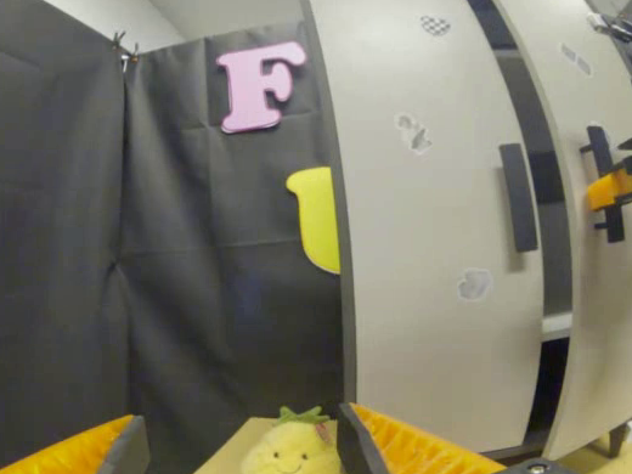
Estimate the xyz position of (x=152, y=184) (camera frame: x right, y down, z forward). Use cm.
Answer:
(-51.6, -19.2, 114.7)

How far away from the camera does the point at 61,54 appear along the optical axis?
2.935 ft

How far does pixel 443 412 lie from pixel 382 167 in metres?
0.393

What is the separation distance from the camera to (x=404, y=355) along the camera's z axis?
0.493m

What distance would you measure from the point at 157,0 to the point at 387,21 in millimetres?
2761

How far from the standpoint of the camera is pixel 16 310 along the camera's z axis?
0.690 m

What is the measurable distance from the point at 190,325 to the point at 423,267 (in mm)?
852

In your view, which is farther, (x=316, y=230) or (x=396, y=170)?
(x=316, y=230)

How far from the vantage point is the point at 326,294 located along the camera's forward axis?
1.103m

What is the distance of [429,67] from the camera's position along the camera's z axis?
1.657ft

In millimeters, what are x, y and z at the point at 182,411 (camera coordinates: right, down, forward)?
(-409, 663, 1112)

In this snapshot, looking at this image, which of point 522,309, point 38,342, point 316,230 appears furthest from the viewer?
point 316,230

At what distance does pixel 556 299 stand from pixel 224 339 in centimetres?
93.7

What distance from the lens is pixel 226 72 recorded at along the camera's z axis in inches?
47.28

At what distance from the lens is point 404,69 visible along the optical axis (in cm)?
51.3

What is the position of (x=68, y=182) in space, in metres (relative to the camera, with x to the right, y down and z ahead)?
(-0.688, -0.173, 0.921)

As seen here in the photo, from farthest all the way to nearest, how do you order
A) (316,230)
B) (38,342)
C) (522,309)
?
(316,230) > (38,342) > (522,309)

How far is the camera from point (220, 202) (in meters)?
1.138

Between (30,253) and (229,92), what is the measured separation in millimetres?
838

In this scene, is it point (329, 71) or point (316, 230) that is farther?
point (316, 230)

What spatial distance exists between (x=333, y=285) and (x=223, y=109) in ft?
2.361

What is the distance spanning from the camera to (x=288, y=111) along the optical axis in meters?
1.159

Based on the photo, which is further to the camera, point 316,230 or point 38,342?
point 316,230
